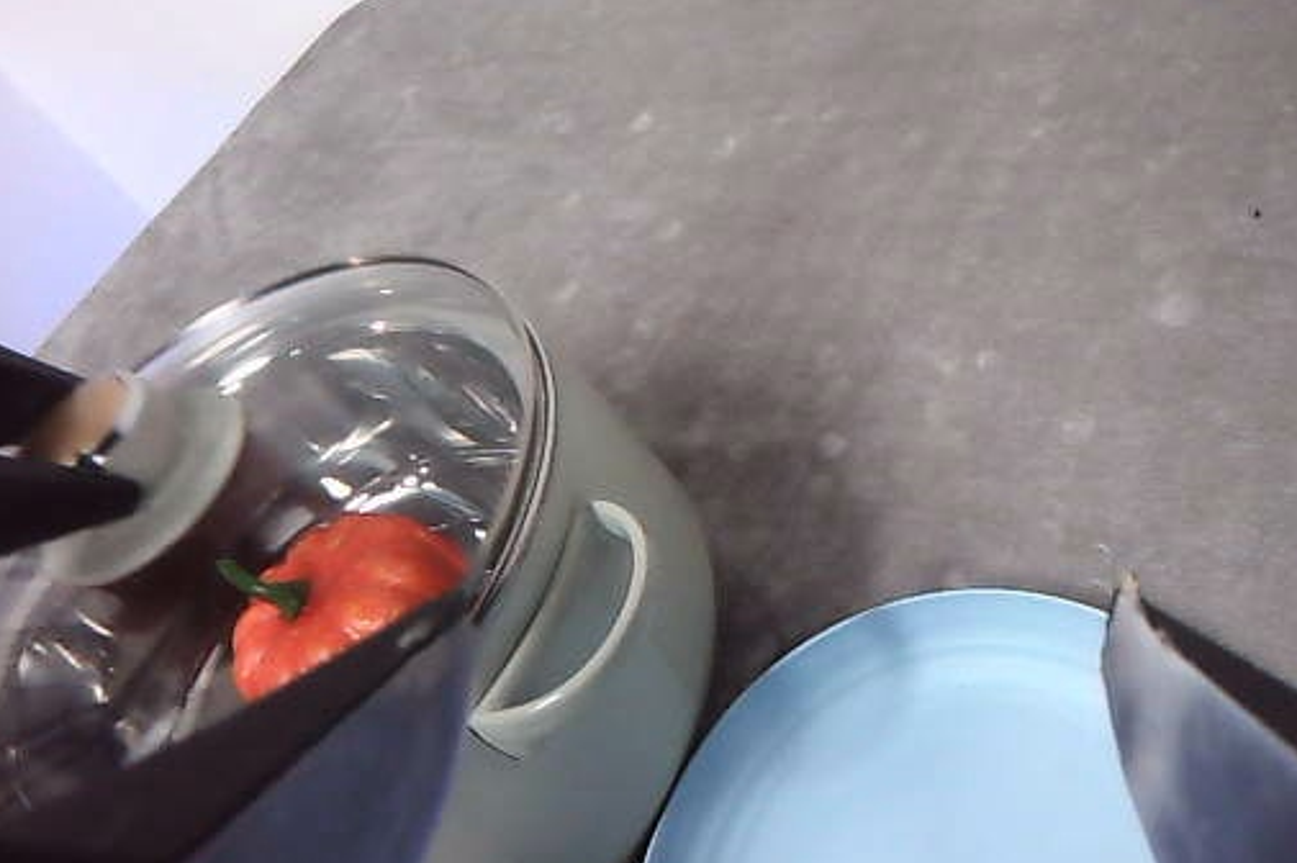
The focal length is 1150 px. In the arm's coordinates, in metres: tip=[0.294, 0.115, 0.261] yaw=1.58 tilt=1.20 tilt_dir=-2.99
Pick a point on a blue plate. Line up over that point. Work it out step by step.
Blue plate: at (977, 787)
Going straight down, the gripper lands: below the image
Error right in the image ≈ -0.019 m
Error up in the image ≈ 0.099 m
Image right, in the arm's axes = (cos(yaw), sin(yaw)) = (cos(1.58), sin(1.58)) = (-0.009, 1.000)
Image up, in the arm's axes = (-sin(yaw), cos(yaw)) = (-1.000, -0.009)
Move = error right · image right + error up · image up = -0.019 · (-0.009, 1.000) + 0.099 · (-1.000, -0.009) = (-0.099, -0.020) m
New position = tip + move = (0.294, 0.115) + (-0.099, -0.020) = (0.195, 0.095) m
Distance to move = √((-0.099)² + (-0.020)²) = 0.101 m
Lined up to begin with (within 0.02 m)? 0.101 ≥ 0.02, so no
